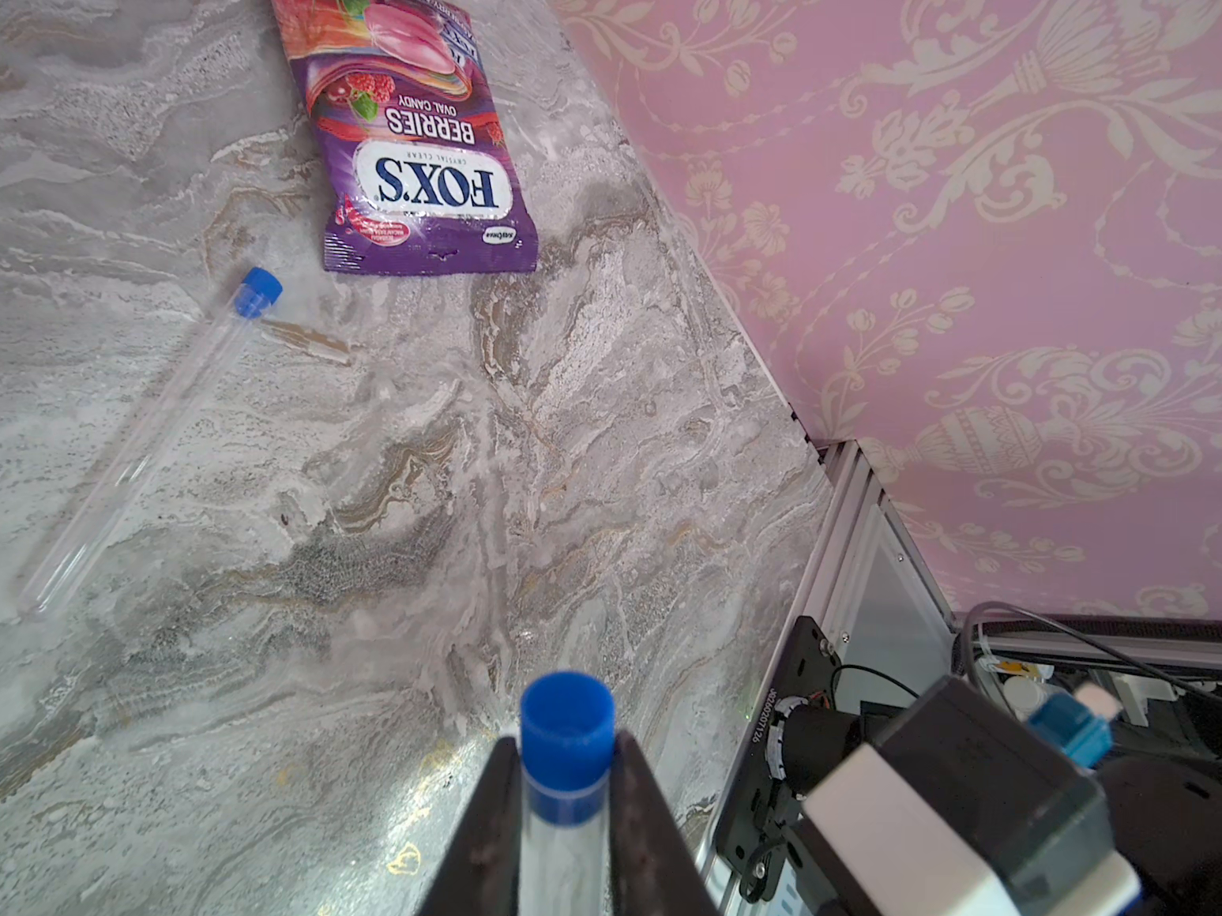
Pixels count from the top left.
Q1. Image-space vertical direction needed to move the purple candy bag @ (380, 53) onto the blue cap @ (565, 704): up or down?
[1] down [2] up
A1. 1

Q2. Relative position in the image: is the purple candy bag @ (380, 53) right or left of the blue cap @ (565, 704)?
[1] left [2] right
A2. 1

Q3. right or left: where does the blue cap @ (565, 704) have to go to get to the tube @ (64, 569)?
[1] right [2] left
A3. 2

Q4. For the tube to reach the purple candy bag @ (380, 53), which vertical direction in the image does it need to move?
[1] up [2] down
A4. 1

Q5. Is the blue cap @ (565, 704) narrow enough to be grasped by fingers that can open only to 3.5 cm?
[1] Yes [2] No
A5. 1

